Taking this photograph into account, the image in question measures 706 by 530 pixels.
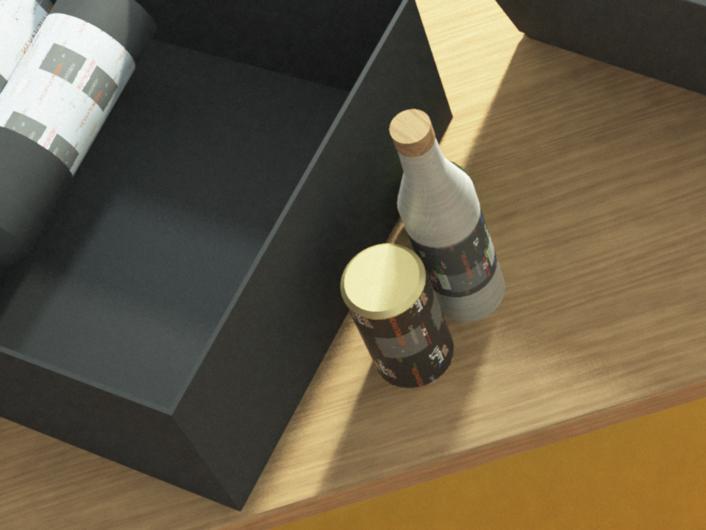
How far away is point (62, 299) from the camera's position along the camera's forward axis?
1.532 meters

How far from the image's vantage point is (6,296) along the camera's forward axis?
5.080 ft

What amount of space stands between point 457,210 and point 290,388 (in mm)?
211

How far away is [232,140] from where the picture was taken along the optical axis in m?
1.579

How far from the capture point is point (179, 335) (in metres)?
1.482

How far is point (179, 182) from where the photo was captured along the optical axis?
1569 mm

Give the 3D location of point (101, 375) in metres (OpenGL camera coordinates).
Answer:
(-0.212, -0.093, -1.480)

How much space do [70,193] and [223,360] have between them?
36.8cm

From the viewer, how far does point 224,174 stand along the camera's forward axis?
1.561m

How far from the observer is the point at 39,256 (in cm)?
156.3

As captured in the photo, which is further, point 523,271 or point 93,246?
point 93,246

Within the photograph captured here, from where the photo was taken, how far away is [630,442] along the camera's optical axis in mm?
2202

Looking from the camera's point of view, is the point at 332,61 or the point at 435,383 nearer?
the point at 435,383

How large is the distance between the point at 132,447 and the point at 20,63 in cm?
36.0

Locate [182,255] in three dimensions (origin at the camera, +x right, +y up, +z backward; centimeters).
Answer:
(-14.9, 0.8, -152.5)

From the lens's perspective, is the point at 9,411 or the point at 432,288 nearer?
the point at 432,288

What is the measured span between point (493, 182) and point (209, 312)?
0.870ft
